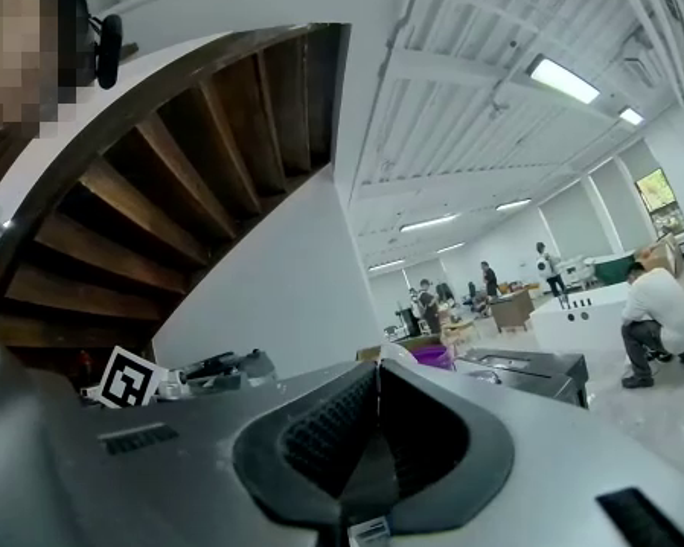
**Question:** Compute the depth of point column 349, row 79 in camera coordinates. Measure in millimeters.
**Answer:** 1052mm

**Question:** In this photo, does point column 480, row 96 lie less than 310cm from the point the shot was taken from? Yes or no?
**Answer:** yes

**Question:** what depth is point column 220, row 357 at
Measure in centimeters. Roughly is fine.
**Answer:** 123cm

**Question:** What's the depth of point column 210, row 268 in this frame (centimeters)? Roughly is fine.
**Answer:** 169cm

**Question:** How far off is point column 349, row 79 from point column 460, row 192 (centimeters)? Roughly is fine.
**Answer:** 312cm

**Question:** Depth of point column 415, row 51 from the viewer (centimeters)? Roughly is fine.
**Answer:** 106cm

